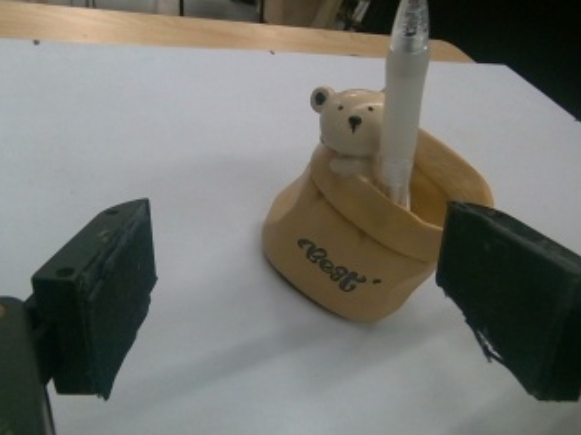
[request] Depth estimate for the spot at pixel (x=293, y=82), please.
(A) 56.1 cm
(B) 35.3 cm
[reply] B
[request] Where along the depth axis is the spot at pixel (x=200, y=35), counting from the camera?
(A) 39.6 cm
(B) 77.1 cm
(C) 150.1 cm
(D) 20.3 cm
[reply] A
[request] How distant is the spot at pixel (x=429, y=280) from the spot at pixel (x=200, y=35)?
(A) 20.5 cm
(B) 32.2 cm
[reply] B
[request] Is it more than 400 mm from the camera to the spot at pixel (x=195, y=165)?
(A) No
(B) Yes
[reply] A
